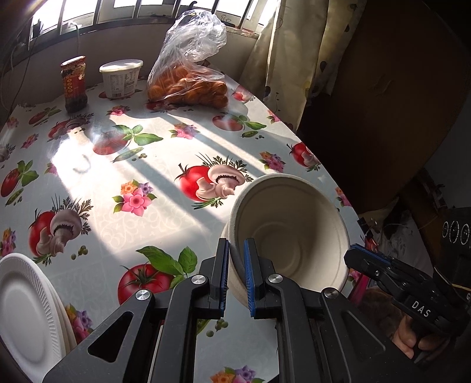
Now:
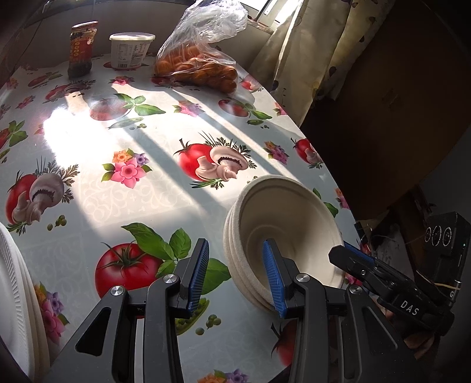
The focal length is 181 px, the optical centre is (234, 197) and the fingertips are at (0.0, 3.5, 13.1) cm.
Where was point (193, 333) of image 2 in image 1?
[204, 335]
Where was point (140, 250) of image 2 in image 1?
[154, 269]
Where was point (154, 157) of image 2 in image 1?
[157, 185]
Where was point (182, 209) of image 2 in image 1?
[187, 229]
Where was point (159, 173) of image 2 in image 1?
[164, 199]
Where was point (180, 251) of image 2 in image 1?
[188, 267]
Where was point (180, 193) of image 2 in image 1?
[184, 215]
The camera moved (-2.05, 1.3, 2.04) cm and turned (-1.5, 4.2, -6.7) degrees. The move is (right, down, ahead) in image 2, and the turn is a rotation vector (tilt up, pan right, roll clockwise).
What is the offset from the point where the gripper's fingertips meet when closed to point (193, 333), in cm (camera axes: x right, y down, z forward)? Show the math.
Match in image 1: (204, 335)
Lens distortion: too large to triangulate
Estimated depth ≈ 12.0 cm
Right of the camera ≈ -3.5 cm
Down from the camera ≈ 11.6 cm
Offset = (right, down, depth) - fingertips = (-3.5, 11.6, 12.0) - (0.0, 3.5, 13.1) = (-3.5, 8.1, -1.1) cm
Between the fingers? no
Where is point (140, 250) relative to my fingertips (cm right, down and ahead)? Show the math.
Match in image 1: (154, 269)
Lens distortion: too large to triangulate
Estimated depth ≈ 14.2 cm
Right of the camera ≈ -8.4 cm
Down from the camera ≈ 4.8 cm
Offset = (right, down, depth) - fingertips = (-8.4, 4.8, 14.2) - (0.0, 3.5, 13.1) = (-8.4, 1.3, 1.1) cm
Between the fingers? no
